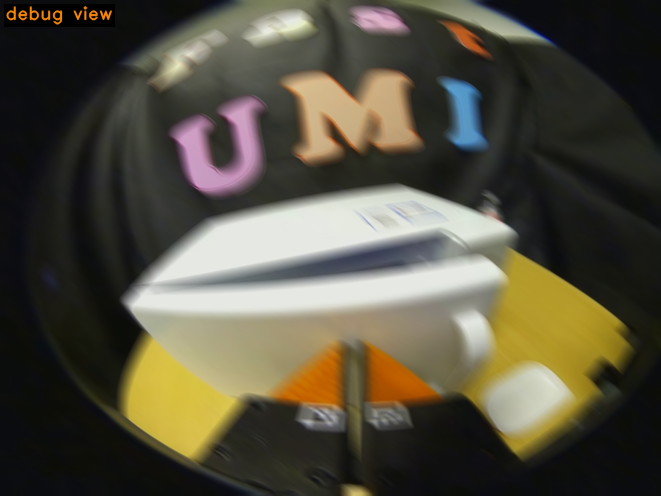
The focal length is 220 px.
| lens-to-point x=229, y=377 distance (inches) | 7 |
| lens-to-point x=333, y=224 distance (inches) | 9 |
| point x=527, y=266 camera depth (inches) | 17 |
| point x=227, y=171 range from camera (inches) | 23 |
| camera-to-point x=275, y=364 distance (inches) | 6 |
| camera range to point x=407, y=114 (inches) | 20 |
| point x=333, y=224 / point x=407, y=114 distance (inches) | 22 |
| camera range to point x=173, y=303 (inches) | 5 |
